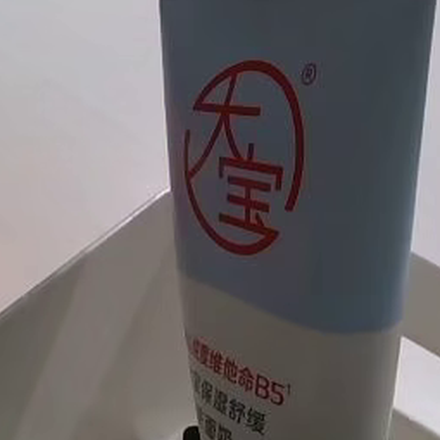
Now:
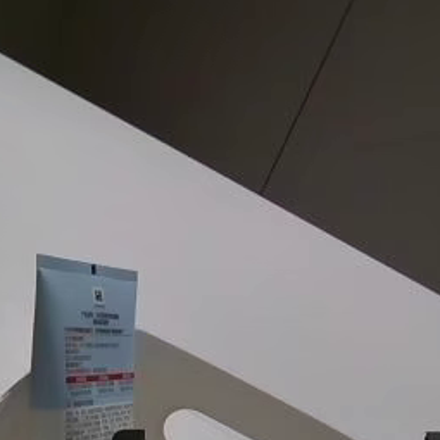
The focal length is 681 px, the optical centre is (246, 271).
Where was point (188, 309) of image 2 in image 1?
hidden
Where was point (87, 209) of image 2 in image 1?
hidden
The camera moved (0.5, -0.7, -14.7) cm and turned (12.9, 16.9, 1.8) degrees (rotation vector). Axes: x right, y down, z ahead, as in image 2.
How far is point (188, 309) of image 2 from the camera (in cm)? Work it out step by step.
In image 1: hidden, so can't triangulate
Estimated depth ≈ 65.7 cm
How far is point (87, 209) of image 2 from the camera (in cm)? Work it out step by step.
In image 1: hidden, so can't triangulate
Estimated depth ≈ 72.0 cm
